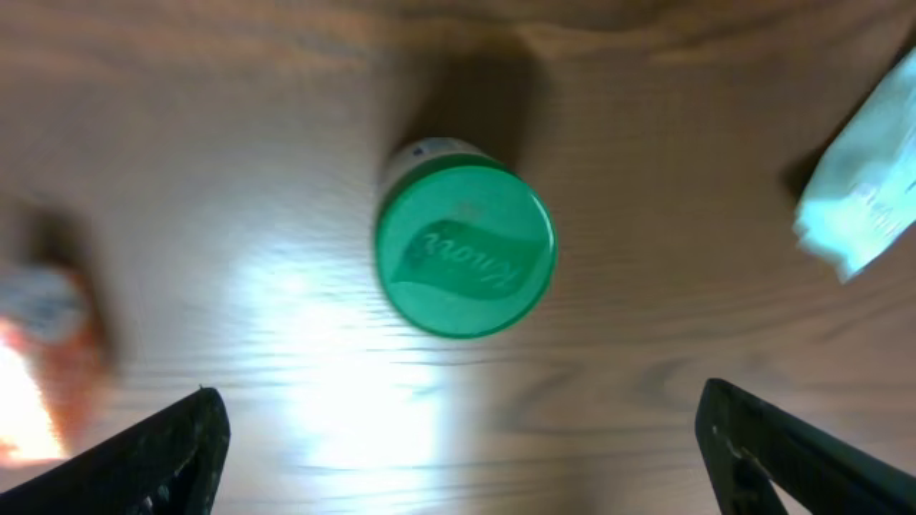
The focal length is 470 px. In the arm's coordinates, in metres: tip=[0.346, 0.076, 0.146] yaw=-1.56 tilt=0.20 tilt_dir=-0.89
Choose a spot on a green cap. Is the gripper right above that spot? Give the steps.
Green cap: pixel (465, 236)
Where the gripper would land: (422, 294)
Error right in the image ≈ 0.015 m
Error up in the image ≈ 0.021 m
Image right, in the arm's axes = (cos(yaw), sin(yaw)) = (cos(-1.56), sin(-1.56)) = (0.011, -1.000)
Image up, in the arm's axes = (-sin(yaw), cos(yaw)) = (1.000, 0.011)
Move = error right × image right + error up × image up = 0.015 × (0.011, -1.000) + 0.021 × (1.000, 0.011) = (0.021, -0.015) m
Goal = tip + move = (0.346, 0.076) + (0.021, -0.015) = (0.367, 0.061) m
Length of the move = √(0.021² + (-0.015)²) = 0.026 m
Lined up (within 0.02 m)? 0.026 ≥ 0.02, so no
